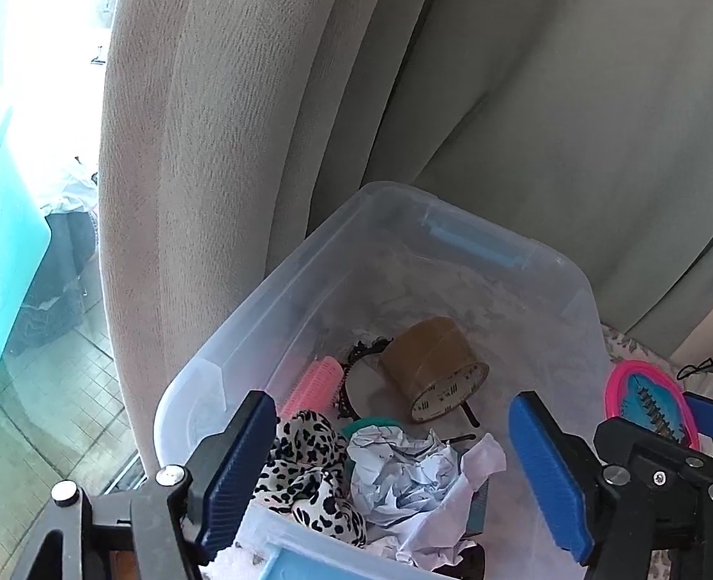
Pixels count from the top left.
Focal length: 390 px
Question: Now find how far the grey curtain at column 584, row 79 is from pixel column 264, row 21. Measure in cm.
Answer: 37.7 cm

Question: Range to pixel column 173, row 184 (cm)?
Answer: 16.5 cm

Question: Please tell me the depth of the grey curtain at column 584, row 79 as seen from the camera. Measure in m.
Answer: 0.336 m

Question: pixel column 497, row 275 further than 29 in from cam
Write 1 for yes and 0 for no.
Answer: 0

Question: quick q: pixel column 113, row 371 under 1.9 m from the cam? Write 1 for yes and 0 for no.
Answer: 1

